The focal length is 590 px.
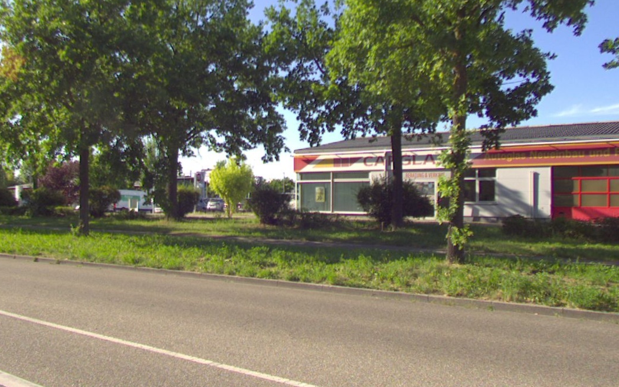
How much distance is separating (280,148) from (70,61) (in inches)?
615

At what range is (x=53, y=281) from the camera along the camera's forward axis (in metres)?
11.5

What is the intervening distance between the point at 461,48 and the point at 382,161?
2337 cm

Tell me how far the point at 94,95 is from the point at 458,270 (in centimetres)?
1048

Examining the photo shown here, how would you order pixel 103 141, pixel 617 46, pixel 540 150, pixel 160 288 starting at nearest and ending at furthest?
pixel 160 288 < pixel 103 141 < pixel 617 46 < pixel 540 150

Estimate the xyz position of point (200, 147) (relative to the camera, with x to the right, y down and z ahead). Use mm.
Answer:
(-5361, -2205, 28566)

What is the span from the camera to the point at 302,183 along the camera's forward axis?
1467 inches

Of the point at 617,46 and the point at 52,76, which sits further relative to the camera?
the point at 617,46

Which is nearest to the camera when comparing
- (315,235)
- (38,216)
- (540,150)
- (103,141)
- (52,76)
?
(52,76)

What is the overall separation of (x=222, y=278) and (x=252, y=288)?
109cm

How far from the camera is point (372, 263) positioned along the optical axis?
41.3 feet

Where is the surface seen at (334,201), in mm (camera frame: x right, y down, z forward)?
(1452, 478, 36632)

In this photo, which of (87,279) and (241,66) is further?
(241,66)

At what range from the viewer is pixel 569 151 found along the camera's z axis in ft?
97.4

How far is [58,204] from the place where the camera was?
37.0 metres

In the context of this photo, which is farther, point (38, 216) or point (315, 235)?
point (38, 216)

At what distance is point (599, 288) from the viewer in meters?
10.2

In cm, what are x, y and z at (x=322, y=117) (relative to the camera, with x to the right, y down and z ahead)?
(42, -272, 2174)

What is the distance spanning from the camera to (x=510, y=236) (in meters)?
20.5

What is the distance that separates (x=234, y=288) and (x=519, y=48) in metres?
6.79

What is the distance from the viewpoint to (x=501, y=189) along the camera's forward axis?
103 ft

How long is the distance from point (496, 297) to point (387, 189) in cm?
1299

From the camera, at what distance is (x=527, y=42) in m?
12.2
